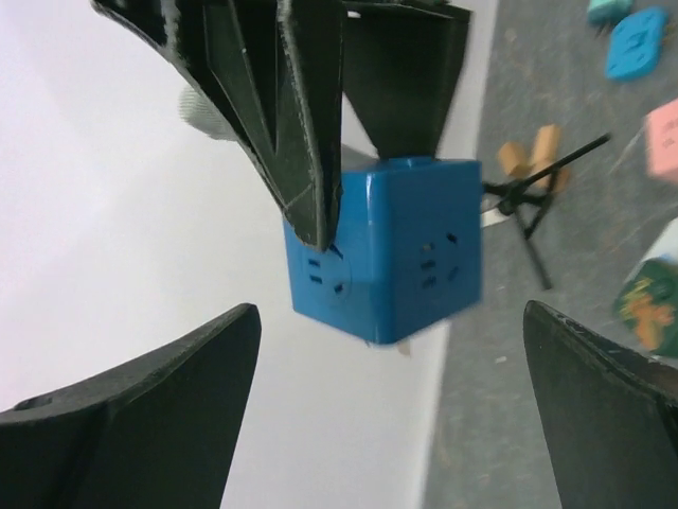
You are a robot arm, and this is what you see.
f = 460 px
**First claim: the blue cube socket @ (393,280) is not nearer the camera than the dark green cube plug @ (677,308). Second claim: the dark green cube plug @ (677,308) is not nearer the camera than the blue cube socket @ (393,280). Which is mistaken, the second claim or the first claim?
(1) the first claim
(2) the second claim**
1

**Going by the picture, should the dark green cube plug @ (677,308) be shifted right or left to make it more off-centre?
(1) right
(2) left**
1

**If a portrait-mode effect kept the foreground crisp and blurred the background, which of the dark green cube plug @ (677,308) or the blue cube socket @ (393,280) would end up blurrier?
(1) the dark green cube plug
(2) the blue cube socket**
1

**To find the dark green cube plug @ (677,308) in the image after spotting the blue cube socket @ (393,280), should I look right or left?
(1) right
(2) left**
1

